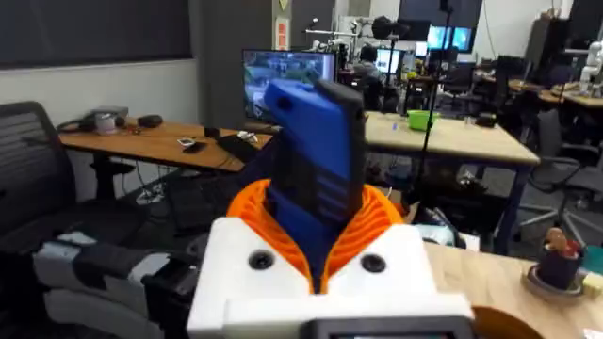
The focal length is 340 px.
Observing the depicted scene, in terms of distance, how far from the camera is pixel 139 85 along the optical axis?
2365 millimetres

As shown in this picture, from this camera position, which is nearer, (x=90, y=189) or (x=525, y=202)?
(x=90, y=189)

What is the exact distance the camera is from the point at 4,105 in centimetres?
141.4

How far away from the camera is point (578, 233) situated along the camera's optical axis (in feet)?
8.68

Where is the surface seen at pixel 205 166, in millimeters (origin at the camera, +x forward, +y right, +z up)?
(1462, -422, -8)

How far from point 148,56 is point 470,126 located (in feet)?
8.04

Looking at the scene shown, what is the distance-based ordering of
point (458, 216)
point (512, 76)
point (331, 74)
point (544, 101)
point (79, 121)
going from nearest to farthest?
point (331, 74) → point (79, 121) → point (458, 216) → point (544, 101) → point (512, 76)

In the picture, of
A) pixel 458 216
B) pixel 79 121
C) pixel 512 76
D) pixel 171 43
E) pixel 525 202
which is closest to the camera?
pixel 79 121

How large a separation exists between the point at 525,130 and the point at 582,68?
1.73m

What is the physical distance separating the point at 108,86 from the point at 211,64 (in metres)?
1.07

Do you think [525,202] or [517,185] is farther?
[525,202]

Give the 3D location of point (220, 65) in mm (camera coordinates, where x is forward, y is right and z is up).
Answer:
(3025, -749, 869)

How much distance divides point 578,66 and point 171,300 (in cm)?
624.5

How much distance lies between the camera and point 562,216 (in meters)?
2.67

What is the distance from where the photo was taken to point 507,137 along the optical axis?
2440 mm

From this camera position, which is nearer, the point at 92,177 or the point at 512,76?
the point at 92,177

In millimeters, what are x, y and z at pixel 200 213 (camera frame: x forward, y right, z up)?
(916, -279, -131)

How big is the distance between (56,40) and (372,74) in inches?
112.53

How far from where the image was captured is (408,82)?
4061 mm

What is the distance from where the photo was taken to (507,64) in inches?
210.81

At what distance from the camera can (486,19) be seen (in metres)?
5.59

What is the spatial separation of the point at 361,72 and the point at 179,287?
3611 millimetres

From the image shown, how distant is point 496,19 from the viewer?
5.56 meters
